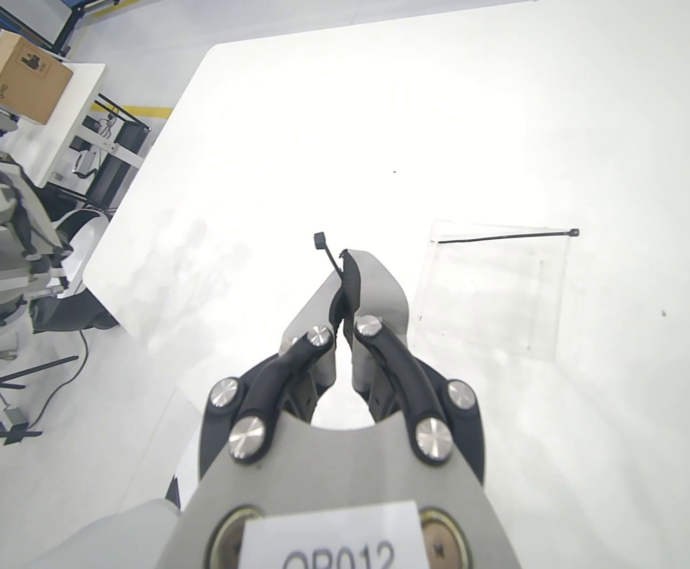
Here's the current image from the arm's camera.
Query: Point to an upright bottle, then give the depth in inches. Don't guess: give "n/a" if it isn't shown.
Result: n/a
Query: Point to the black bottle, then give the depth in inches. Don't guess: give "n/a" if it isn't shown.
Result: n/a
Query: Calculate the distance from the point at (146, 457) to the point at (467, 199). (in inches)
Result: The point at (467, 199) lies at a distance from the point at (146, 457) of about 73.4 inches.
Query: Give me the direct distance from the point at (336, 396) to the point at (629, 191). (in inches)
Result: Between the point at (336, 396) and the point at (629, 191), the distance is 12.1 inches.
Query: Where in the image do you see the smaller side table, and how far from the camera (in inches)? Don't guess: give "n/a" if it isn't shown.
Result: (81, 103), 40.0 inches
